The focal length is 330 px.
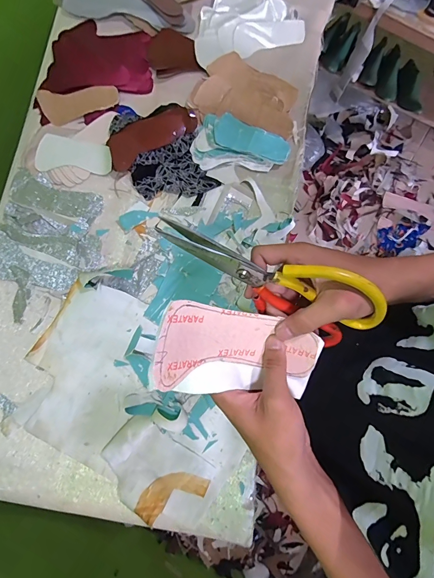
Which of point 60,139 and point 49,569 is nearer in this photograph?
point 60,139

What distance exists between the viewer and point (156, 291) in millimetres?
670

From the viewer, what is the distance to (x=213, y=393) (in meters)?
0.292

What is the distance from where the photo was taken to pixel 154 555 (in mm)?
1014

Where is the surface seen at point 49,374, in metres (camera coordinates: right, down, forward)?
(-0.321, 0.165, 0.635)

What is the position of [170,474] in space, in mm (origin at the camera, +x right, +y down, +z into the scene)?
(-87, 343, 610)

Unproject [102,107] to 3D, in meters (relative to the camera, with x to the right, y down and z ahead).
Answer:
(-0.247, -0.390, 0.711)

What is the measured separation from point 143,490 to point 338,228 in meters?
1.299

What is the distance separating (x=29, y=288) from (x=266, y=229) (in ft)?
1.608

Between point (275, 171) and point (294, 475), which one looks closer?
point (294, 475)

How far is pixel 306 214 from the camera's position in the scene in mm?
1509

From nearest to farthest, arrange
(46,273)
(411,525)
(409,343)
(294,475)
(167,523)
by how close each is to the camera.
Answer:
1. (411,525)
2. (294,475)
3. (409,343)
4. (167,523)
5. (46,273)

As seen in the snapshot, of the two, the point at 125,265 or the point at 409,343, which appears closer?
the point at 409,343

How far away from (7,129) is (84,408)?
1.241 meters

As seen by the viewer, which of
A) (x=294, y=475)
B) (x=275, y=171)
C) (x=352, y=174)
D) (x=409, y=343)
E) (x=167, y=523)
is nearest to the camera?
(x=294, y=475)

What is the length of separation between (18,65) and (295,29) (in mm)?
1039

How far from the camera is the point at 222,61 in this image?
27.44 inches

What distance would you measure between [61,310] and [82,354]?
9.5cm

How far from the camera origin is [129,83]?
2.377 feet

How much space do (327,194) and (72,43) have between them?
1.151 meters

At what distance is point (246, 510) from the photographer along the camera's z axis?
1.982ft

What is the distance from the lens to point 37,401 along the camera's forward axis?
0.626 meters

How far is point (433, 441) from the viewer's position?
0.735 feet
